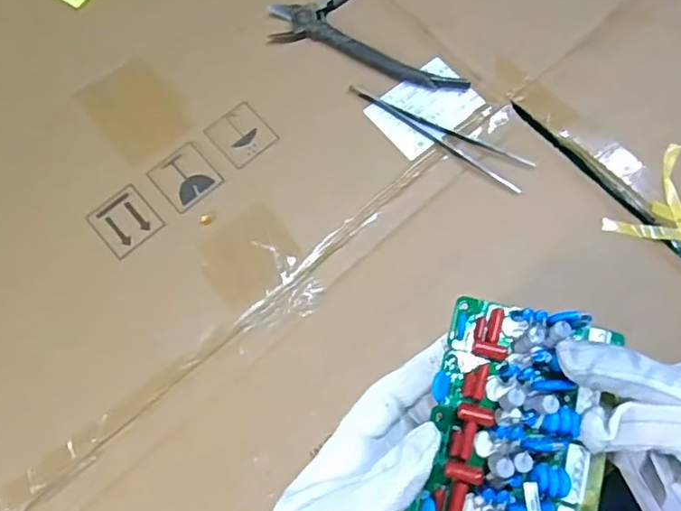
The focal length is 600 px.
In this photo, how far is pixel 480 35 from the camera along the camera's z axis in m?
0.422

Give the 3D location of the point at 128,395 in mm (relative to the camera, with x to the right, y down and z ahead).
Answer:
(-123, 82, 363)

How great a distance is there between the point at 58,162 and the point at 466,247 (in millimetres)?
277

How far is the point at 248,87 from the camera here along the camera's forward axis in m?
0.419

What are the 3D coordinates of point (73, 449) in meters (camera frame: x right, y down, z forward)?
(-0.150, 0.109, 0.353)

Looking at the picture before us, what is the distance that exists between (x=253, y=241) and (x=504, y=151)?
0.174 meters

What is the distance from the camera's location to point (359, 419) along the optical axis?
290 mm

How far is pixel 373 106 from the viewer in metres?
0.408

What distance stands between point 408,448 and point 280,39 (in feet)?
0.978

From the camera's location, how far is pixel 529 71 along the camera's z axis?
411 millimetres

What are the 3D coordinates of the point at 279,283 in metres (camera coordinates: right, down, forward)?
(-0.037, 0.017, 0.375)

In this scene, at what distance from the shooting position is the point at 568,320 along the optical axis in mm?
257

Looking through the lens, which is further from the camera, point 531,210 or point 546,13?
point 546,13

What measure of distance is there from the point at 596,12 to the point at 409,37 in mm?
138

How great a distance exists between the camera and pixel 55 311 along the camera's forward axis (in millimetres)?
379

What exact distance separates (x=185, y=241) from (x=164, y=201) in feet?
0.104

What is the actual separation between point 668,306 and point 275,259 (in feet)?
0.798

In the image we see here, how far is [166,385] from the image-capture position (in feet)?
1.189

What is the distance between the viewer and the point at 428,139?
0.399 metres

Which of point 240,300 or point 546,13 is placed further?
point 546,13
